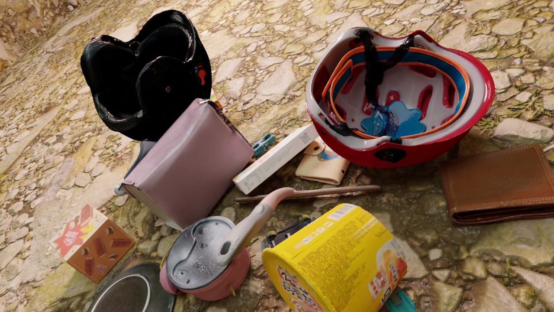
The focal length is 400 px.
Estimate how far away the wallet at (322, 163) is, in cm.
65.9
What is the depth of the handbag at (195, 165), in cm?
68.6
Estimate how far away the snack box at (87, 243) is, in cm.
71.3
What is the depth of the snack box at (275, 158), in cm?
67.4
